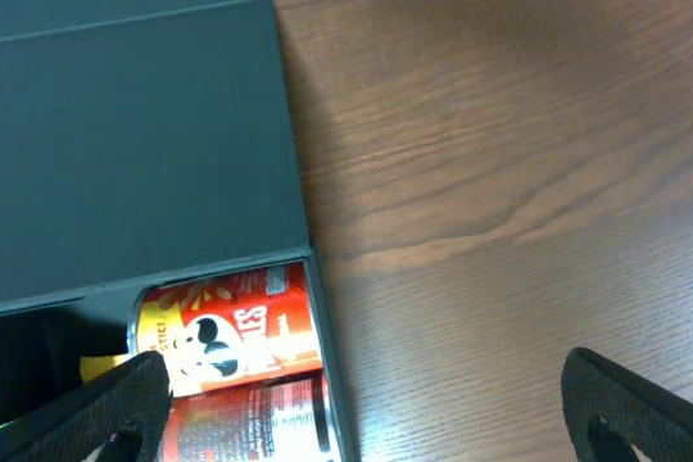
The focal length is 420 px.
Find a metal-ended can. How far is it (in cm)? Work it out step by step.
Location: (226, 322)
Edge pixels: (129, 350), (309, 314)
Span in pixels = sqrt((309 - 129)^2 + (350 - 314)^2) = 184 px
Physical span ≈ 9.8 cm
Depth = focal length * physical span / span in pixels = 420 * 9.8 / 184 = 22.4 cm
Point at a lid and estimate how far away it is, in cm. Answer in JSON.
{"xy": [126, 173], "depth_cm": 22.9}
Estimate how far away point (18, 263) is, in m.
0.212
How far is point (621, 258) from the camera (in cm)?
30.9
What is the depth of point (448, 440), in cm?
31.2
